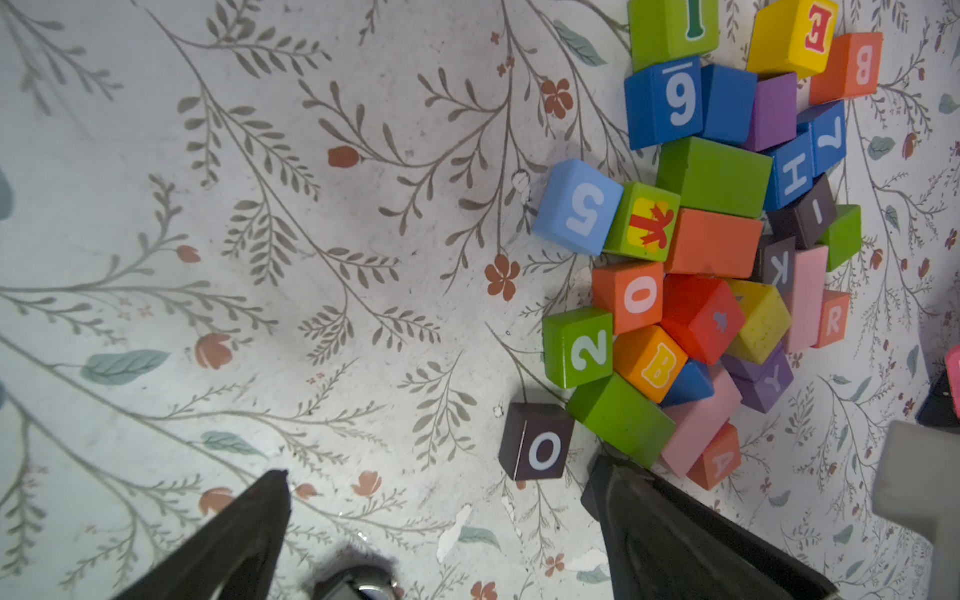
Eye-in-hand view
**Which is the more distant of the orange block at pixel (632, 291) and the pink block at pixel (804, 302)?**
the pink block

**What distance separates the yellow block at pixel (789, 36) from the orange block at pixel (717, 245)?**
3.7 inches

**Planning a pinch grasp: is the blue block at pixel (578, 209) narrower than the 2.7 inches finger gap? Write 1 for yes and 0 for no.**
1

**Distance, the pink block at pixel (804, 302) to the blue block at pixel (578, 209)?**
6.8 inches

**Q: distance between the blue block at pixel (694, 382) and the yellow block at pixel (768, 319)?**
1.8 inches

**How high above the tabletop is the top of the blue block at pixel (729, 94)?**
0.6 inches

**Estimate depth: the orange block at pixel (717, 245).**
6.6 inches

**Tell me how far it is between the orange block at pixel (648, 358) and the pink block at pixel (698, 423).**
2.6 inches

